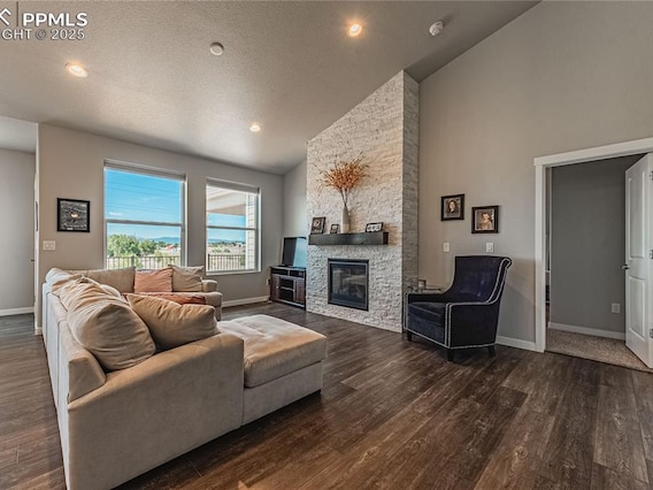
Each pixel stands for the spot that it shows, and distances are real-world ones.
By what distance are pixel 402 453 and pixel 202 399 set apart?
1158 mm

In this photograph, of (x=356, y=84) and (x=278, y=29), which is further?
(x=356, y=84)

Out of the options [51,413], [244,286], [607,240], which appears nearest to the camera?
[51,413]

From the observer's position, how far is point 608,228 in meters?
4.04

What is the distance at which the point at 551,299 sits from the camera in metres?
4.47

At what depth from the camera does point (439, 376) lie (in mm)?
2780

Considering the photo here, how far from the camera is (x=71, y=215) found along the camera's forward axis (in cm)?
403

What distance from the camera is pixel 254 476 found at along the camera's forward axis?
5.00ft

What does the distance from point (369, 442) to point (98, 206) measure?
4679 millimetres

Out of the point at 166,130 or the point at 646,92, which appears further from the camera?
the point at 166,130

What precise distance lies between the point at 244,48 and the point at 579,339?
17.1 feet

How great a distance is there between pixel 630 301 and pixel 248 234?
5.75m

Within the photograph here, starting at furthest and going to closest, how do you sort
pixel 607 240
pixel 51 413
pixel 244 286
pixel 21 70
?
pixel 244 286 > pixel 607 240 > pixel 21 70 > pixel 51 413

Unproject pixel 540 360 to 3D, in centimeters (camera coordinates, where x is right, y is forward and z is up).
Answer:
(219, 326, -119)

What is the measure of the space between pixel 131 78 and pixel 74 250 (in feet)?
8.11

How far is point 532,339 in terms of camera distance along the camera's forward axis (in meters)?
3.59

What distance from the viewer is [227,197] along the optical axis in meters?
5.93

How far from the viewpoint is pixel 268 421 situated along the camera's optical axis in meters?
2.00

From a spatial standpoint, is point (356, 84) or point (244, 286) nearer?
point (356, 84)

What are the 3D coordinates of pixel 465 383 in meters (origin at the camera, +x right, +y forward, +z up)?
(1.17, 2.66, -1.18)

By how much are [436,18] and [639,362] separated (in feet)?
13.5

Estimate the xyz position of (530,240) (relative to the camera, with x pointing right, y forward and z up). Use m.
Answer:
(2.31, 3.61, 0.05)

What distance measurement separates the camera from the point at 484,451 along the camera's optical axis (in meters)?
1.79
